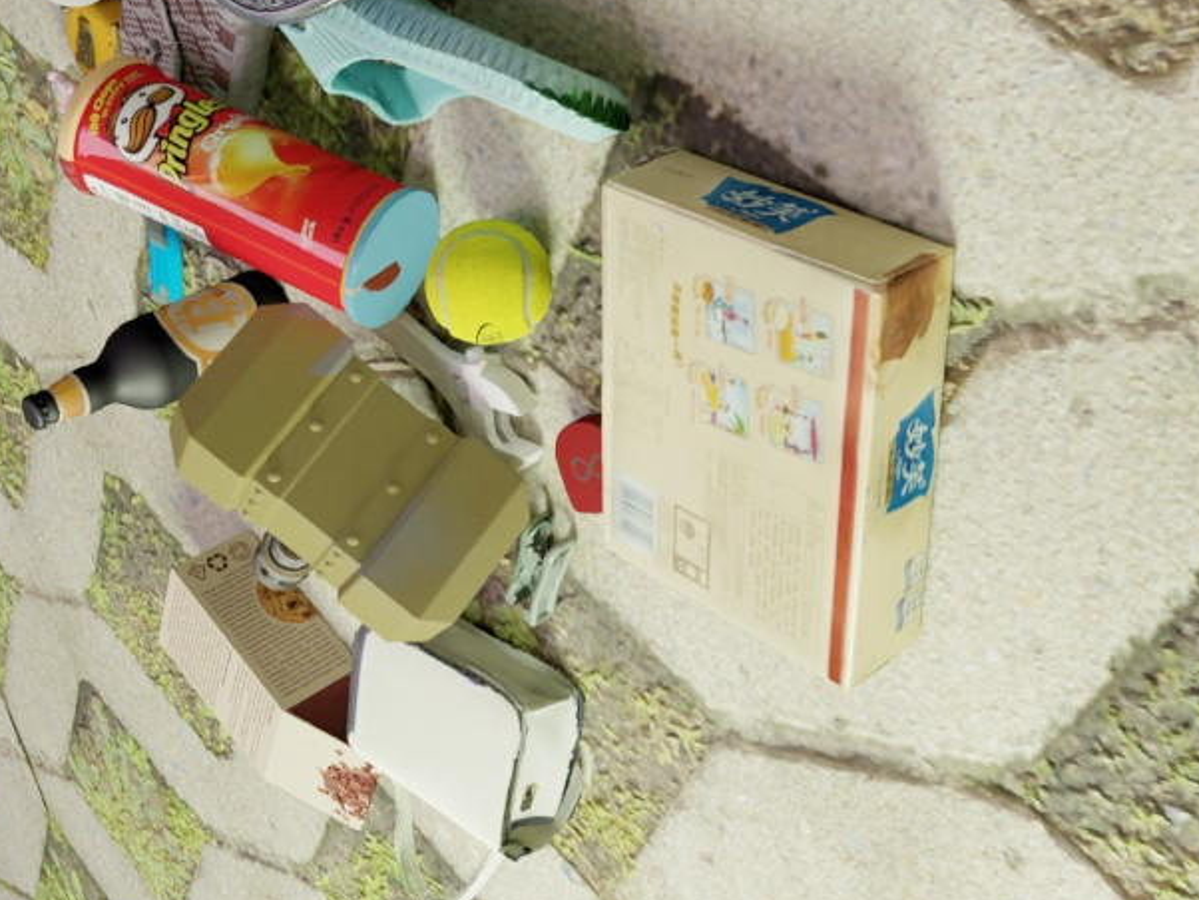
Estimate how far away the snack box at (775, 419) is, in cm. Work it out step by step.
Edge pixels: (788, 187), (788, 657)
True size across the view ≈ 21.2 cm
Apparent size = 657 - 187 = 470 px
Focal length ≈ 1830 px
Distance from the camera = focal length · true size / apparent size = 1830 · 21.2 / 470 = 82.5 cm
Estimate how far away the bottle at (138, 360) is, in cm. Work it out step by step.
Edge pixels: (28, 424), (286, 294)
True size across the view ≈ 18.2 cm
Apparent size = √((286 - 28)² + (424 - 294)²) = 289 px
Distance from the camera = focal length · true size / apparent size = 1830 · 18.2 / 289 = 115.2 cm
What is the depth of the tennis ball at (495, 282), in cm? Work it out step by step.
Edge pixels: (423, 282), (553, 282)
True size across the view ≈ 6.7 cm
Apparent size = 553 - 423 = 130 px
Distance from the camera = focal length · true size / apparent size = 1830 · 6.7 / 130 = 94.3 cm
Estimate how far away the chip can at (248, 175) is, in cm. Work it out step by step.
Edge pixels: (66, 108), (425, 273)
True size across the view ≈ 22.4 cm
Apparent size = √((425 - 66)² + (273 - 108)²) = 395 px
Distance from the camera = focal length · true size / apparent size = 1830 · 22.4 / 395 = 103.8 cm
